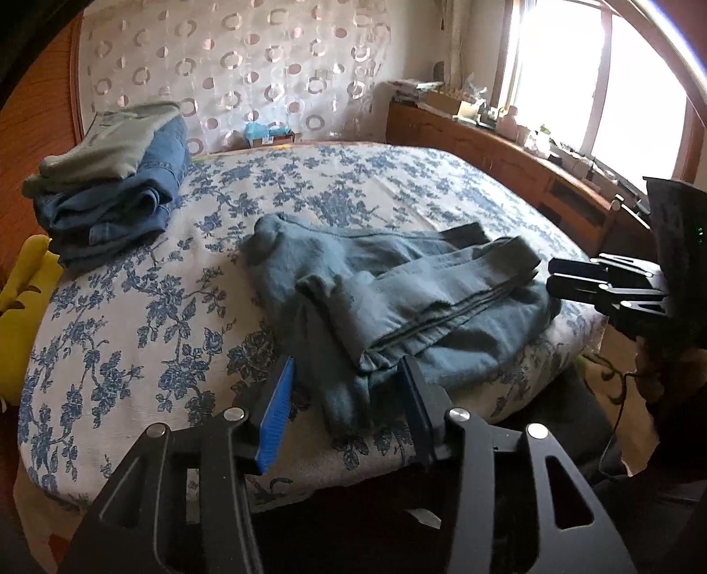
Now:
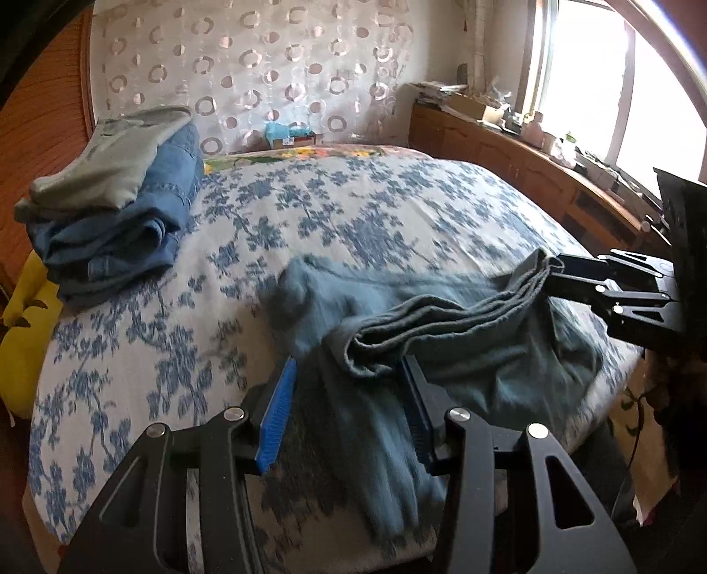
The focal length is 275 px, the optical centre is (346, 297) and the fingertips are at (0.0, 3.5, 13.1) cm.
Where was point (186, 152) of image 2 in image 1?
[177, 139]
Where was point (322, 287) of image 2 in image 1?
[291, 232]
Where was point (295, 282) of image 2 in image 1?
[268, 228]
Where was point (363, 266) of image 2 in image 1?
[328, 225]
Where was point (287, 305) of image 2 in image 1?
[261, 244]
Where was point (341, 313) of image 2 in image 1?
[306, 248]
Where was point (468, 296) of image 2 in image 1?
[420, 245]
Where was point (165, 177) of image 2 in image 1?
[160, 157]
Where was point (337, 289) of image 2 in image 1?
[304, 234]
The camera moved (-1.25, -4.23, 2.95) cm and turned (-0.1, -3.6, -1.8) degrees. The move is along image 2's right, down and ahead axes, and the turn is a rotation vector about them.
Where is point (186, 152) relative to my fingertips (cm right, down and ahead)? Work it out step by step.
In image 1: (177, 139)
Lens distortion: too large to triangulate
Depth ≈ 21.8 cm
Right of the camera ≈ -16.5 cm
Down from the camera ≈ -15.0 cm
From the fingertips = (right, down, depth) − fingertips = (-16.5, -15.0, 21.8) − (0.0, 3.5, 13.1) = (-16.5, -18.5, 8.7) cm
Between the fingers? no
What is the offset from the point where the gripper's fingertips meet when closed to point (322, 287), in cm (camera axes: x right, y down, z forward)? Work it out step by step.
In image 1: (291, 232)
Lens distortion: small
Without the rotation = (291, 232) rotated by (0.1, 3.6, 1.8) degrees = (311, 231)
Shift in y = 231 − 287 = -56 px
Pixels from centre = 231 − 297 = -66 px
Depth = (focal length × move down − pixels from centre × move ahead) / shift = (275 × (-4.23) − (-66) × 2.95) / (-56) = (-1163.25 − (-194.7)) / (-56) = -968.55 / (-56) = 17.3 cm
Right of the camera = (x − centre x) × depth / focal length = (322 − 346) × 17.3 / 275 = -1.5 cm
Down from the camera = (y − centre y) × depth / focal length = (287 − 297) × 17.3 / 275 = -0.6 cm
From the fingertips = (right, down, depth) − fingertips = (-1.5, -0.6, 17.3) − (0.0, 3.5, 13.1) = (-1.5, -4.1, 4.2) cm
Between the fingers? no
